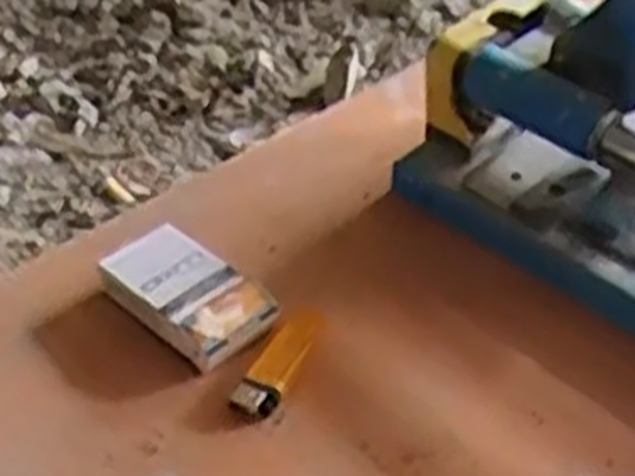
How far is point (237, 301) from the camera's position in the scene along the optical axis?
2.021 ft

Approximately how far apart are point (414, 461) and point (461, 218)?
0.175m

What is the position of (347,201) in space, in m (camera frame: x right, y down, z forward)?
(0.019, -0.023, 0.711)

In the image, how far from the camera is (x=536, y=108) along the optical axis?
2.097ft

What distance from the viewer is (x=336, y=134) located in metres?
0.763

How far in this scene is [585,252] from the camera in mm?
643

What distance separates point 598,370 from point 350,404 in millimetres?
135

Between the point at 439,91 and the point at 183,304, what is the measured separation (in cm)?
20.5

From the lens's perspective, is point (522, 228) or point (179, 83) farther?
point (179, 83)

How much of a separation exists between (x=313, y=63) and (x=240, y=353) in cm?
33.4

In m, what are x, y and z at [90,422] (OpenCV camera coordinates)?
(-0.115, 0.094, 0.588)

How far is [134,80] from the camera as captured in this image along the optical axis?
87.0 centimetres

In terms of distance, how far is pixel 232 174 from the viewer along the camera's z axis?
741mm

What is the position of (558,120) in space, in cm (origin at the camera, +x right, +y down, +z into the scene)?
(13.5, -6.6, 63.2)

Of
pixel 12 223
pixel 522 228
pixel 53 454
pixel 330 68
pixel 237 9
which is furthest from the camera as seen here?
pixel 237 9

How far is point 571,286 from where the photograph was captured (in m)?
0.641

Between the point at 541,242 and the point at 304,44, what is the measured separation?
0.316 metres

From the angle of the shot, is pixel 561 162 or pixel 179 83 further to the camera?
pixel 179 83

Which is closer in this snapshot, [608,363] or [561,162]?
[608,363]

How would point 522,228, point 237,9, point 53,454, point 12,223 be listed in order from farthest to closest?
point 237,9
point 12,223
point 522,228
point 53,454

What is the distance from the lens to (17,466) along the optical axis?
567 mm

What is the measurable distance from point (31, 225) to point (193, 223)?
12.0cm

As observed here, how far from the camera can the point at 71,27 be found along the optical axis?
93.4 centimetres
